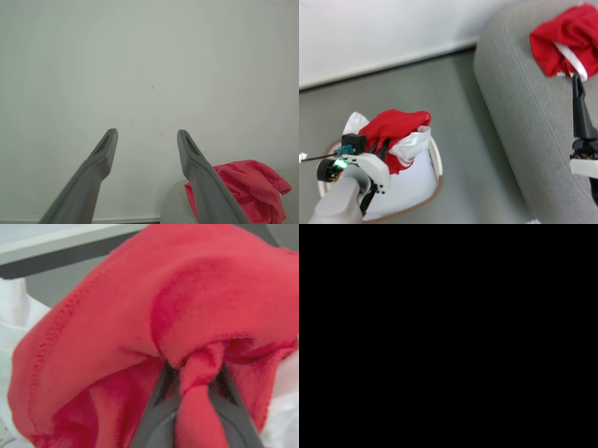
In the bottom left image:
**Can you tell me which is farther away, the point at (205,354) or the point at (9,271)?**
the point at (9,271)

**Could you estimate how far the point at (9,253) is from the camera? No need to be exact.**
44 cm

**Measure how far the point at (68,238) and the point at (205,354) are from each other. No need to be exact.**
43 cm

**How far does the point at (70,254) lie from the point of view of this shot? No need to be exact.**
50 cm

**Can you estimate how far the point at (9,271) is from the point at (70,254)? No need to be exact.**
9 cm

